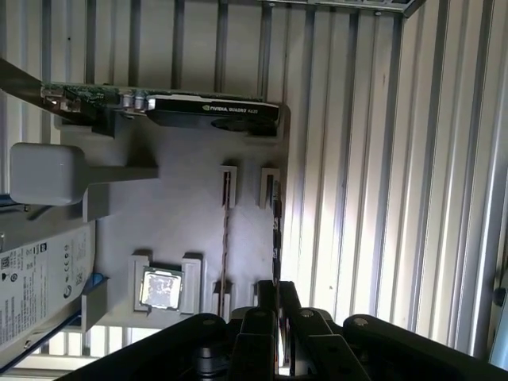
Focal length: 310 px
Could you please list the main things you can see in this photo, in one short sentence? There is a graphics card, a square metal-topped chip, thin upright boards, a grey holder plate, a labelled device and a black gripper on a ribbed metal surface.
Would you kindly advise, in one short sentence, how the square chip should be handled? Grip it gently by its edges and avoid touching the contacts underneath.
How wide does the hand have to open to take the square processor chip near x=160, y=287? 3.5cm wide.
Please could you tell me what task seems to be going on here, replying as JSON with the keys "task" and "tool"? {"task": "handling computer parts kept in a grey holder", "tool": "black two-fingered gripper"}
